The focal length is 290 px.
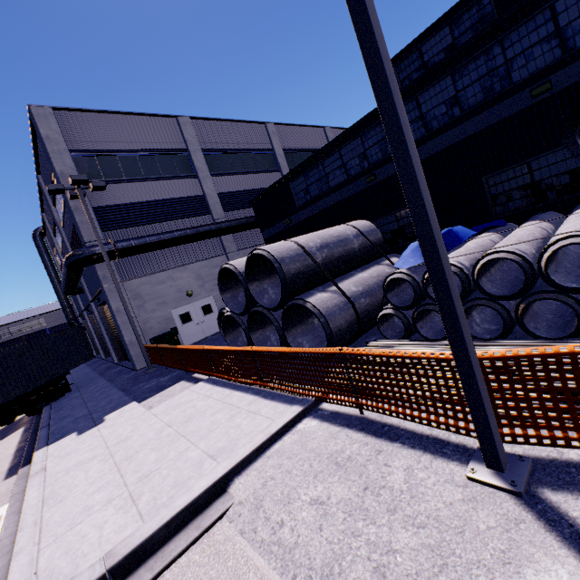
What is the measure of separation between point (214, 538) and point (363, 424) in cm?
269

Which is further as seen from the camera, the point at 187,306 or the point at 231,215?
the point at 231,215

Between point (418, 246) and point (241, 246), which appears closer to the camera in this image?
point (418, 246)

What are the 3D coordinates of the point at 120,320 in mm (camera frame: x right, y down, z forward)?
(-9521, 1701, 16250)

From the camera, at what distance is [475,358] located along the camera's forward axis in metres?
3.10

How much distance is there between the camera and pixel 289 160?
1054 inches

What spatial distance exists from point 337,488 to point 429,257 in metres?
3.14

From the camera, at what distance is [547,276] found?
17.0 ft

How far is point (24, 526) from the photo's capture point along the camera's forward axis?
5059mm

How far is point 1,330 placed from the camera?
154 feet

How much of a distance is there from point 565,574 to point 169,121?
24714mm

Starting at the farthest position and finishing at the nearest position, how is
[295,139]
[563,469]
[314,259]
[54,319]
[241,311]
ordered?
[54,319] → [295,139] → [241,311] → [314,259] → [563,469]

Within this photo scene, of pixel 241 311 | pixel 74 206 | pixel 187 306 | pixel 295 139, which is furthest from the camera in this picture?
pixel 295 139

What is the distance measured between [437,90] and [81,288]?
27468 millimetres

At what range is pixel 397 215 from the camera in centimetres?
1290

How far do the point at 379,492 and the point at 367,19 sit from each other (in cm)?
509

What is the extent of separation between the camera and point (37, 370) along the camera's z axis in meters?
15.1

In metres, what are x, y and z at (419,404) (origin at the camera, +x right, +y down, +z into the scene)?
(1.88, 1.67, 4.21)

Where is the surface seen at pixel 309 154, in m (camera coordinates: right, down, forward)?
(1.92, -13.37, 28.61)

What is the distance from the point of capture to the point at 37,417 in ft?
45.7

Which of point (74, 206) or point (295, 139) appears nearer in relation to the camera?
point (74, 206)

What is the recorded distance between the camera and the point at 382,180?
41.8ft

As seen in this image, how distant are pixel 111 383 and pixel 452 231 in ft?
54.2
